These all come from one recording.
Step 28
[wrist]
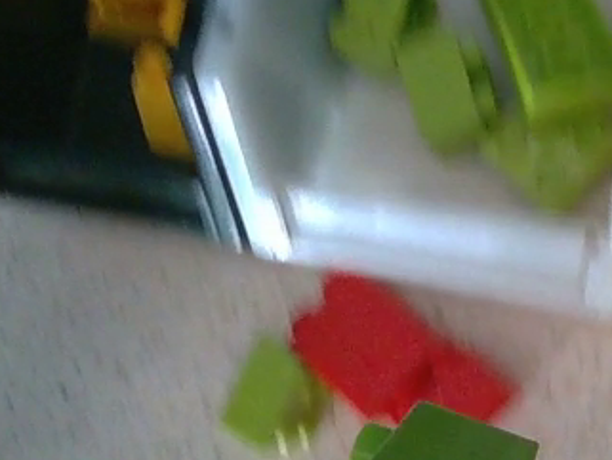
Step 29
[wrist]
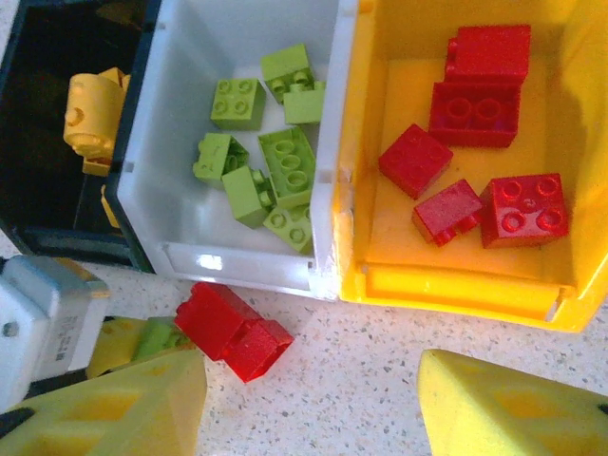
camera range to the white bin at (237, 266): 21.8cm
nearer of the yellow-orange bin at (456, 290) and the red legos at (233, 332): the yellow-orange bin
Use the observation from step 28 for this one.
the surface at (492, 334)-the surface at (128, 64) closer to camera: the surface at (492, 334)
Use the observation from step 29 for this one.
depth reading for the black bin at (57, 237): 25.5cm
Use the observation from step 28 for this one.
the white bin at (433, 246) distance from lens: 21.2cm
